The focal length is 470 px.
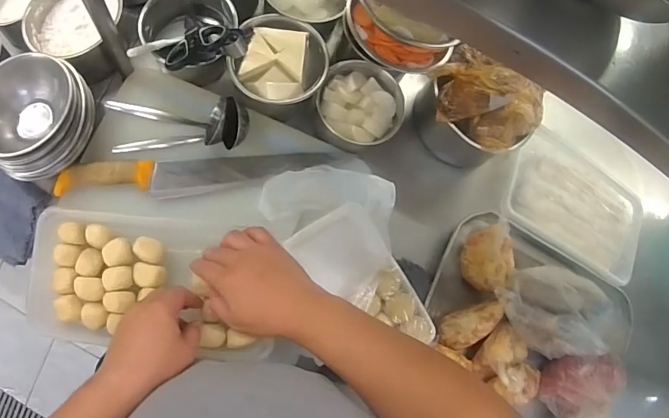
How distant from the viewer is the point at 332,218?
1.971 ft

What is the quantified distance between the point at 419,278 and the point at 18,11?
72.7cm

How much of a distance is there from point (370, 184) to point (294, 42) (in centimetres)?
20.9

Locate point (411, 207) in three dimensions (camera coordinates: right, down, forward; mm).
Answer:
(118, -1, 698)

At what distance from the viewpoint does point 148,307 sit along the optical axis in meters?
0.438

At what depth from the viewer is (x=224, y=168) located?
60.1 cm

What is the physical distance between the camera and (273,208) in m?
0.575

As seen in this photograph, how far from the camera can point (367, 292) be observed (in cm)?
58.6

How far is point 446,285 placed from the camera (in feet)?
2.147

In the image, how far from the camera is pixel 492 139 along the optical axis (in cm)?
58.3

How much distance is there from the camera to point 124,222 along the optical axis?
0.545 m

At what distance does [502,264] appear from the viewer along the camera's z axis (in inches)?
23.49

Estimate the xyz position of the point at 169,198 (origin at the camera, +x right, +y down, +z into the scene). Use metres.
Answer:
(-0.215, -0.013, 0.580)

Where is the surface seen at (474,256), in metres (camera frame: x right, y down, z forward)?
(0.197, 0.065, 0.625)
